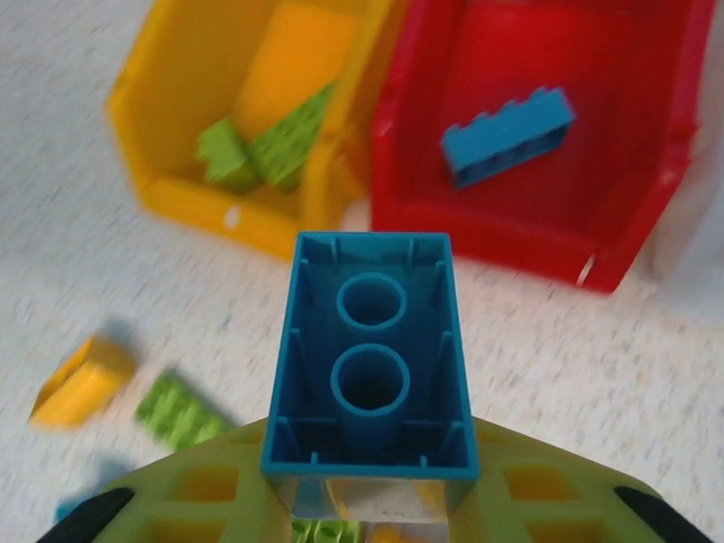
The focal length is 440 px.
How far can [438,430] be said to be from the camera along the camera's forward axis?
0.08 meters

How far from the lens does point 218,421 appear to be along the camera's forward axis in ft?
0.83

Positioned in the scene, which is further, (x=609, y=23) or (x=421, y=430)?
(x=609, y=23)

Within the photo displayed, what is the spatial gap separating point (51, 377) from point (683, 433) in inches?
13.83

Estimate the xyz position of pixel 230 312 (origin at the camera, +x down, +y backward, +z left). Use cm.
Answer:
(2.2, -27.0, 8.1)

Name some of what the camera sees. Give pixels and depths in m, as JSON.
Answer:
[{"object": "blue block", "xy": [372, 373], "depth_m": 0.081}, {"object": "single blue brick", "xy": [507, 135], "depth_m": 0.221}]

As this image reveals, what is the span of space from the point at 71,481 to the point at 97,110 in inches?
9.82

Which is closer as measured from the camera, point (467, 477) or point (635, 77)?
point (467, 477)

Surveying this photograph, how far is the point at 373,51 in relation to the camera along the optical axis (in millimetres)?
197

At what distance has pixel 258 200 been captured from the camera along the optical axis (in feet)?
0.89

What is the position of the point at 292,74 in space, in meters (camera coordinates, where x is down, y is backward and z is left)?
(-0.130, -0.284, 0.046)

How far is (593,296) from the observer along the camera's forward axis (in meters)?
0.23

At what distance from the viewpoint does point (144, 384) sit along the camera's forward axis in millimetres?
273

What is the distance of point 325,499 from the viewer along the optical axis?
75 millimetres

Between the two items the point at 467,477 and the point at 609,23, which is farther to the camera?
the point at 609,23

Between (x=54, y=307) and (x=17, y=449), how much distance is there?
0.09 metres

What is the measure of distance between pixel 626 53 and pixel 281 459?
10.92 inches

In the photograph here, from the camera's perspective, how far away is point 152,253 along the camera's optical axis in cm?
28.6
